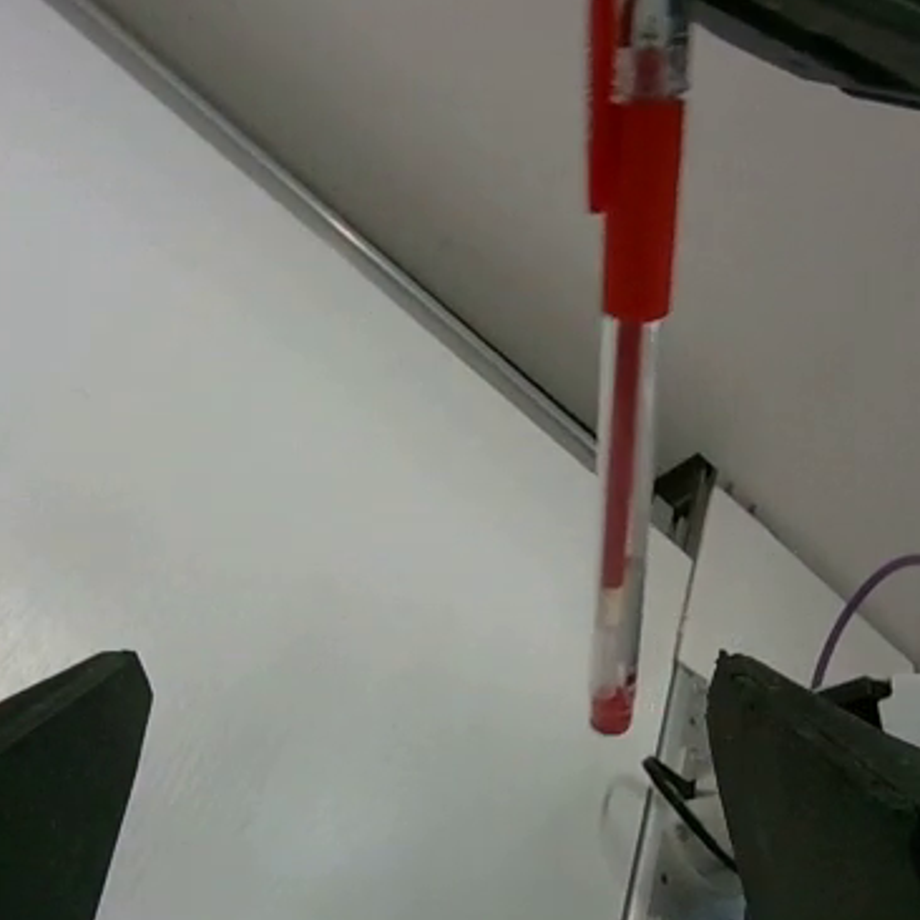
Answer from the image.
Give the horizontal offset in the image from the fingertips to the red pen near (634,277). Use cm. 3.1 cm to the right.
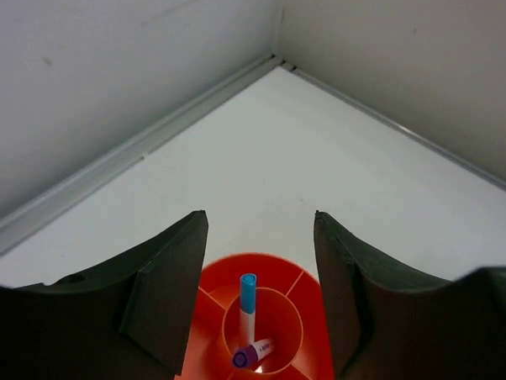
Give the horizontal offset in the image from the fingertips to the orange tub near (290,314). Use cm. 2.2 cm to the right.
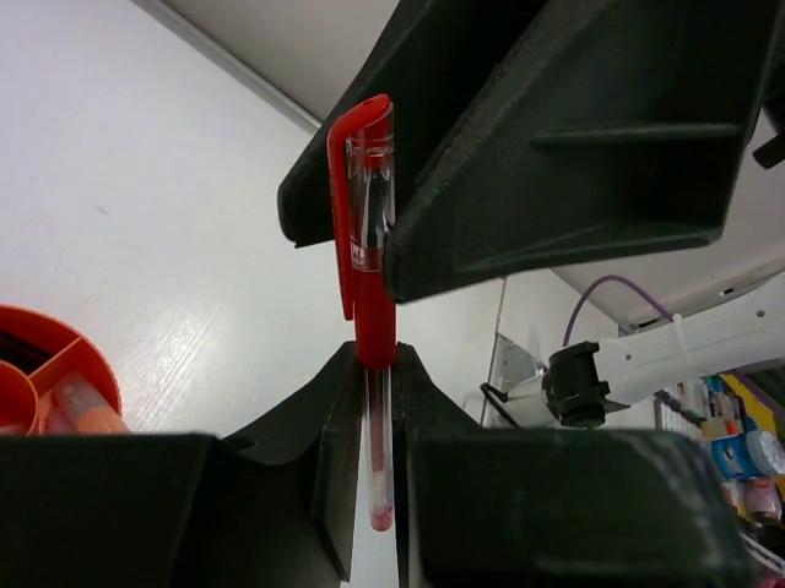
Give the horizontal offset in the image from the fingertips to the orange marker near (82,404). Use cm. 19.7 cm to the left.
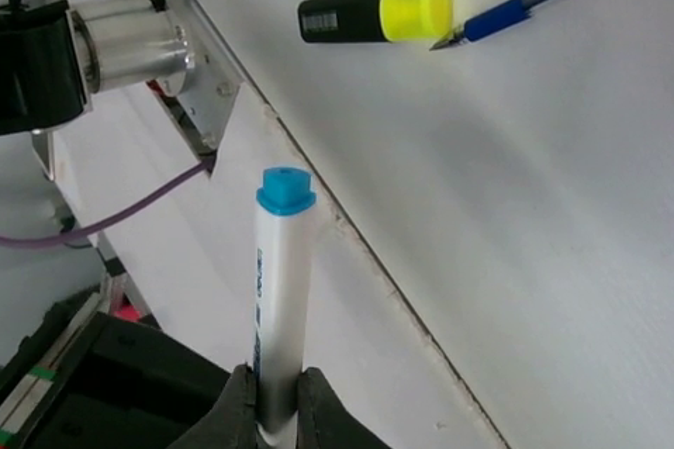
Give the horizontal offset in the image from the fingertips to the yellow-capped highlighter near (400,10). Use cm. 5.8 cm to the right.
